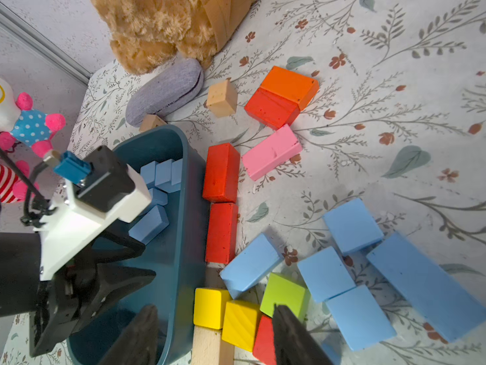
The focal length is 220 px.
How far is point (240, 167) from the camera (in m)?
0.268
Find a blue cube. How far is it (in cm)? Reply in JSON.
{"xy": [350, 222], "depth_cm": 16.7}
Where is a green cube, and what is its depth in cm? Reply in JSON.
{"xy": [284, 292], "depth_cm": 17.7}
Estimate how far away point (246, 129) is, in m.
0.280
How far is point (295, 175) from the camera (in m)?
0.229
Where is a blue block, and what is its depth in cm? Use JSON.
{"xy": [435, 295], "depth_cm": 14.3}
